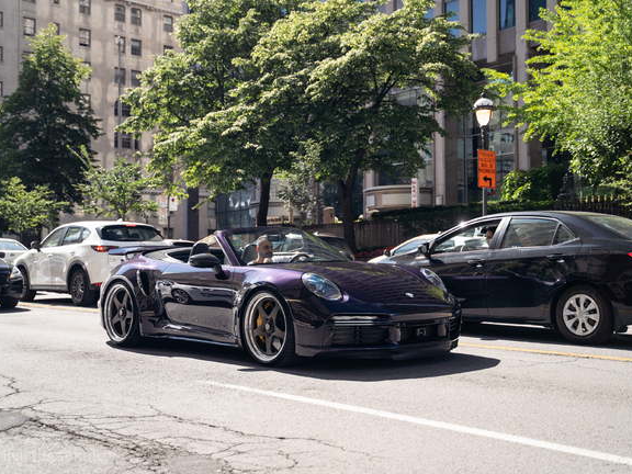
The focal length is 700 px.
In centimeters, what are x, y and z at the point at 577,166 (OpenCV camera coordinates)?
(767, -207, 2035)

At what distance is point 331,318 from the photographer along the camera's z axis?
6.09m

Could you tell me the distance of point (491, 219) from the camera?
9.21m

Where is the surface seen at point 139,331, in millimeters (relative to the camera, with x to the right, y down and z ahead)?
(-2055, 1108, 8182)

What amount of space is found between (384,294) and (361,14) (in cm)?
2149

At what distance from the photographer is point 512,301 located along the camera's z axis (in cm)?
860

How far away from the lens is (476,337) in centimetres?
909

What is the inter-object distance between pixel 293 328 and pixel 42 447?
2582mm

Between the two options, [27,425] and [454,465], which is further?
[27,425]

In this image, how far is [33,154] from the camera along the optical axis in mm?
51205

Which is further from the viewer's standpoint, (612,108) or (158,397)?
(612,108)

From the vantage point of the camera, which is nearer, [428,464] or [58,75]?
[428,464]

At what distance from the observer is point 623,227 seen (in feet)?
26.7

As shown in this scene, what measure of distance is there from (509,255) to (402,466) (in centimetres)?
560

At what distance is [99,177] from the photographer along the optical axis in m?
32.8

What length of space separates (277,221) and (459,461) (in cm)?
4463

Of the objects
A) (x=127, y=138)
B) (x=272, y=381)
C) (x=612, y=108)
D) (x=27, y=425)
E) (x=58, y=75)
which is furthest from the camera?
(x=127, y=138)

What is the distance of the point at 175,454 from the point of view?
396 cm

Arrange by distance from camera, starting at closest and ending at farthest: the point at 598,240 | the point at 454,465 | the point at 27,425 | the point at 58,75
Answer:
the point at 454,465, the point at 27,425, the point at 598,240, the point at 58,75

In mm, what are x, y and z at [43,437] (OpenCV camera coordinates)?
(-1719, 1263, 4430)

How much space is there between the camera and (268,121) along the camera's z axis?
2461 cm

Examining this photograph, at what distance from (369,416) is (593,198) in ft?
58.7

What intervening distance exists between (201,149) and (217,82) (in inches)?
178
